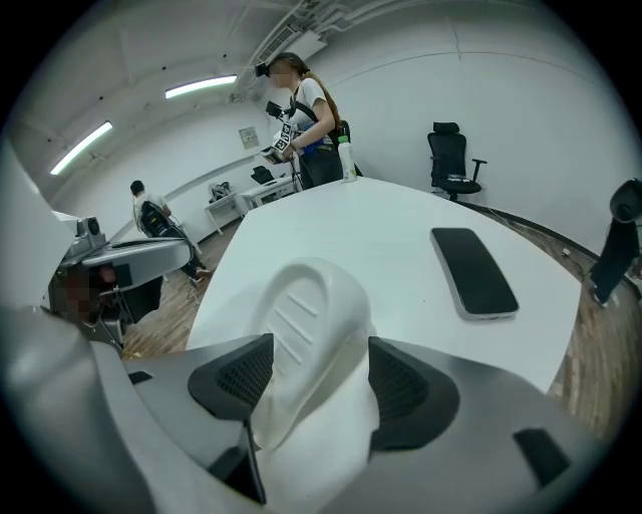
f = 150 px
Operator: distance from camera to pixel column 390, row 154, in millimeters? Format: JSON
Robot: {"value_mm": 2045}
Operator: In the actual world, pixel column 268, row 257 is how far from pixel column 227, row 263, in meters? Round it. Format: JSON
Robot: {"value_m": 0.12}
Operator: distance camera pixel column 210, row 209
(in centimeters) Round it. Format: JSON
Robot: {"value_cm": 302}
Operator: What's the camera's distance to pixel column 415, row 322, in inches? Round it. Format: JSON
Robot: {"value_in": 5}
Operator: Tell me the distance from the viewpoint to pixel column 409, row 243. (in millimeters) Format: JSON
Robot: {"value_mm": 230}
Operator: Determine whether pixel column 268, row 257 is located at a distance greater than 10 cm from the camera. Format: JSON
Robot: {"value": true}
